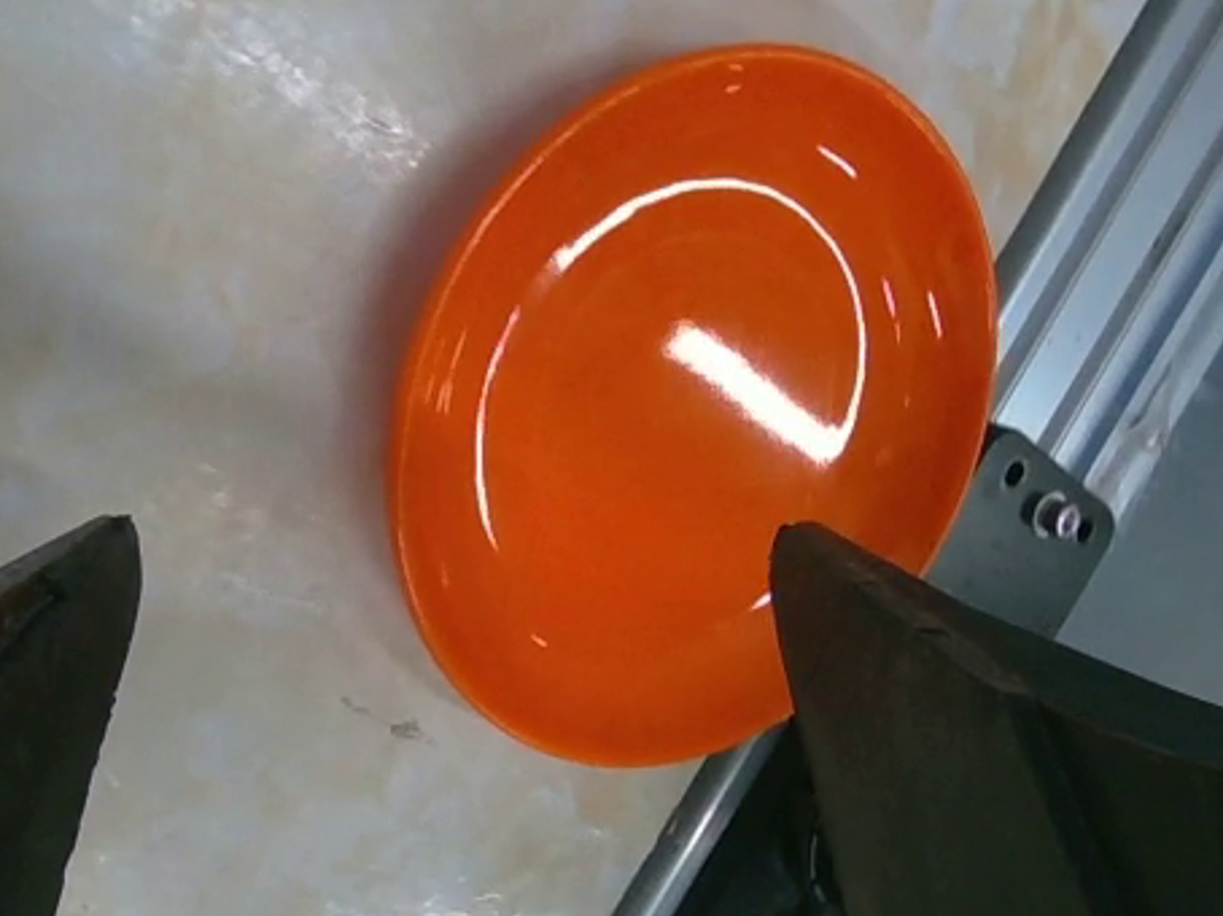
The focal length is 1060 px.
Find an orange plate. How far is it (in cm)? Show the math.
Location: (704, 400)
Edges: (440, 669), (939, 132)
Apparent size = √((939 − 440)² + (669 − 132)²) = 733 px
True size ≈ 14.8 cm
Depth = focal length × true size / apparent size = 1060 × 14.8 / 733 = 21.4 cm
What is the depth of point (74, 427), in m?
0.17
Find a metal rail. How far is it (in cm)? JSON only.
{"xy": [1162, 224], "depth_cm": 28.6}
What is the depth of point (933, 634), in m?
0.11
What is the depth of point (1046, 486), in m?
0.28
